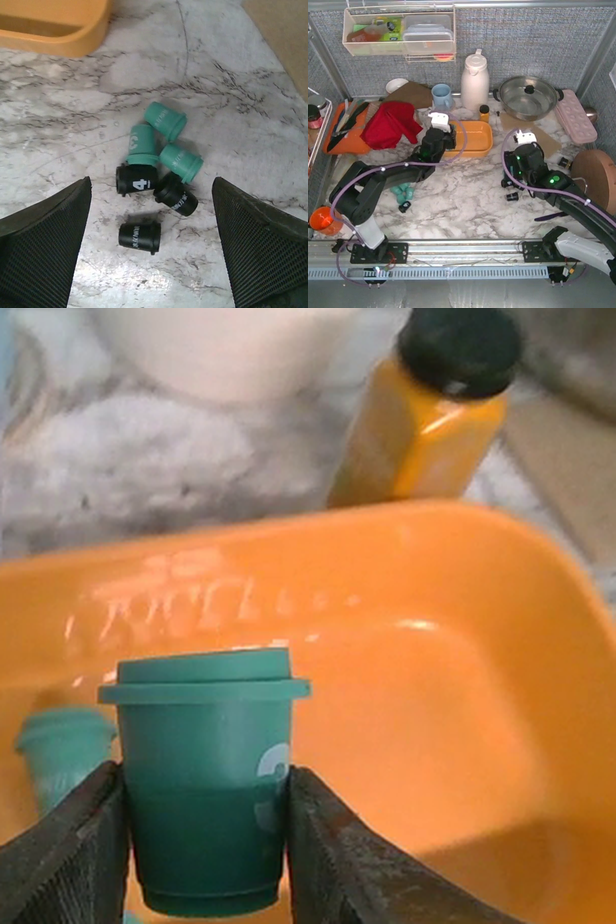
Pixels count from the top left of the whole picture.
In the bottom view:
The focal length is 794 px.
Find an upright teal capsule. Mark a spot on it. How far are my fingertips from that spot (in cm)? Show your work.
Where the fingertips would meet: pixel (182, 781), depth ~ 15.0 cm
Upright teal capsule: pixel (198, 785), depth ~ 12.6 cm
Ahead = object depth - fingertip depth = 12.6 - 15.0 = -2.4 cm
Right of the fingertips ~ 0.4 cm
Down from the fingertips ~ -0.2 cm
Distance = sqrt(ahead**2 + right**2 + down**2) = sqrt((-2.4)**2 + 0.4**2 + (-0.2)**2) = 2.4 cm
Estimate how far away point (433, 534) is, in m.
0.29
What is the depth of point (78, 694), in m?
0.30
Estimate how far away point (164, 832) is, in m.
0.13
